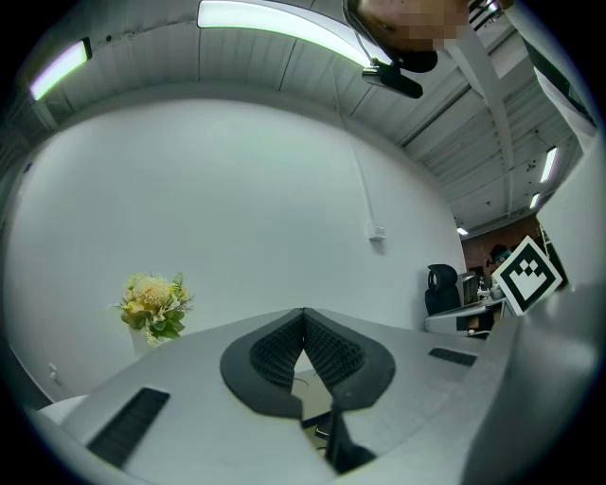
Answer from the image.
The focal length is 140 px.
1. Could you estimate how far pixel (389, 290) is from the camera? I need it in m. Roughly is fine.
0.64 m.
2. If I'm looking through this camera, how far away is pixel (398, 296)? I need it in m. Roughly is fine.
0.65 m.
3. At what distance from the camera does pixel (392, 305) appear? I need it in m. Roughly is fine.
0.63 m.
4. Distance from camera: which is greater, pixel (334, 171) or pixel (294, 242)?
Pixel (334, 171).
5. I want to know how far pixel (293, 185) is from the camera. I need it in m. Roughly is fine.
0.61 m.
